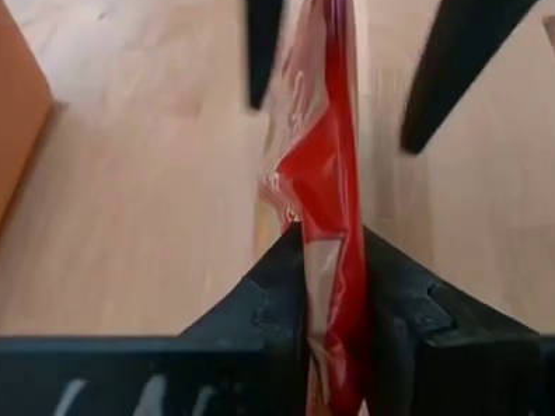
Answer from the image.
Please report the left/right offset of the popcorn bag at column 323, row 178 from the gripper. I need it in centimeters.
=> left: 0.3 cm
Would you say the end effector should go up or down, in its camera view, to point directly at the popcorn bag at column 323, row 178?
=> up
